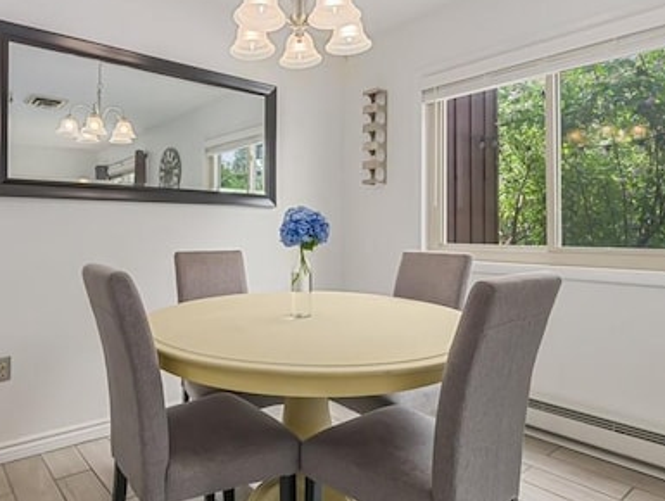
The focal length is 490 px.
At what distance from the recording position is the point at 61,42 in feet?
7.14

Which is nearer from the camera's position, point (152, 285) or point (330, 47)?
point (330, 47)

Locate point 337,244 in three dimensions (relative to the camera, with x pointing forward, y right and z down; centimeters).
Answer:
(368, 2, -5)

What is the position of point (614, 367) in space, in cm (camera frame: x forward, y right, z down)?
(245, 126, 52)

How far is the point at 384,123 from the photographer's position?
3401 mm

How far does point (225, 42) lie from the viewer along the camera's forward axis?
2886mm

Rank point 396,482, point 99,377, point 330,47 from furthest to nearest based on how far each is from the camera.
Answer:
1. point 99,377
2. point 330,47
3. point 396,482

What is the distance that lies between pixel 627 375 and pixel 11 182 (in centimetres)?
291

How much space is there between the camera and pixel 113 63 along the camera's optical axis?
2373 mm

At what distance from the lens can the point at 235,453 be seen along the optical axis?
4.44ft

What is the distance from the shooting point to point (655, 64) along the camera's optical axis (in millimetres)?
2452

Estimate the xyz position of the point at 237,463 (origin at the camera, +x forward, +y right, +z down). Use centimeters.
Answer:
(134, -27, 57)

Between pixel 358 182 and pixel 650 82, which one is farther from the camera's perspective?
pixel 358 182

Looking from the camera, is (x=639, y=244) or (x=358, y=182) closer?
(x=639, y=244)

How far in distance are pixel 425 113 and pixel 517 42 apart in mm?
672

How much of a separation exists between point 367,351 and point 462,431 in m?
0.29

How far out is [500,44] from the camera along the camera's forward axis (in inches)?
110

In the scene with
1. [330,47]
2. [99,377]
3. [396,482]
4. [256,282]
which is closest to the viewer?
[396,482]

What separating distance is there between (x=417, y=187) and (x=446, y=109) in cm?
54

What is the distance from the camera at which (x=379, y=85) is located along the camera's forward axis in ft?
11.3

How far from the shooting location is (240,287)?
2.46 meters

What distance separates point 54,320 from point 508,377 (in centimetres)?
201

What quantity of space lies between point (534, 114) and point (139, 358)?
2545mm
